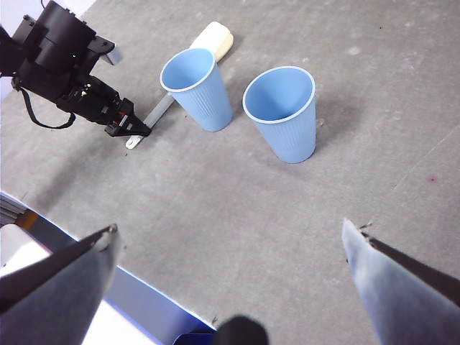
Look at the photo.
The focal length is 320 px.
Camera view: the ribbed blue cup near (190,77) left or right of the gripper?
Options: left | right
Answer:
left
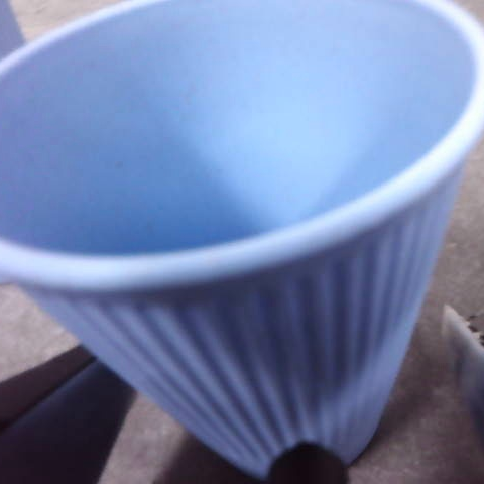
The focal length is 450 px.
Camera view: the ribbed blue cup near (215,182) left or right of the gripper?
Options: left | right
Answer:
left
